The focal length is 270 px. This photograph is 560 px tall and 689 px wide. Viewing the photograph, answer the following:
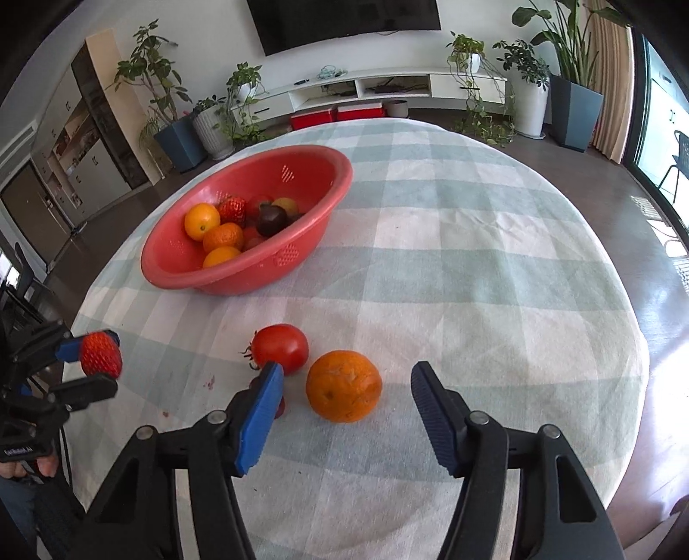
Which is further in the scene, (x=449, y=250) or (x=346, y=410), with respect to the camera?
(x=449, y=250)

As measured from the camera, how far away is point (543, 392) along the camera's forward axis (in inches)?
4.38

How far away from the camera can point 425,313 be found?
159 mm

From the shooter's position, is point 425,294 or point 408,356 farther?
point 425,294

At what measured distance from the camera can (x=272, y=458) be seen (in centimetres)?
12.4

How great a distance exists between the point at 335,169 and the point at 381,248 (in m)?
0.074

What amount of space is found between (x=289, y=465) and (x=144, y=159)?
10.940ft

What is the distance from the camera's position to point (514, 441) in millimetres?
61

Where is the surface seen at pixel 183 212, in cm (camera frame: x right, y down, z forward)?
(-16.5, -8.9, 22.2)

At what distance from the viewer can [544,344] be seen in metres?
0.127

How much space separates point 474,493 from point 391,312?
0.413 ft

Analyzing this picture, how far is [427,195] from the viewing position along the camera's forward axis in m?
0.231

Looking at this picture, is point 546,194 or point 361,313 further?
point 546,194

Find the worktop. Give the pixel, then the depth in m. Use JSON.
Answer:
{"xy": [494, 267], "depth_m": 0.168}

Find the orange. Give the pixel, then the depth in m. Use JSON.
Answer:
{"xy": [344, 386], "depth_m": 0.114}

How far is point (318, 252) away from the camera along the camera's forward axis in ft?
0.690

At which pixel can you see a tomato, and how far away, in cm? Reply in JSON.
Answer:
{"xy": [279, 348], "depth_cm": 13.9}

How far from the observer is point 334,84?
156.4 centimetres

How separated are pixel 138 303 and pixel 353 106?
2013 mm

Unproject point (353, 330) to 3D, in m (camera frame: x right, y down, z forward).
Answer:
(0.005, 0.019, 0.162)
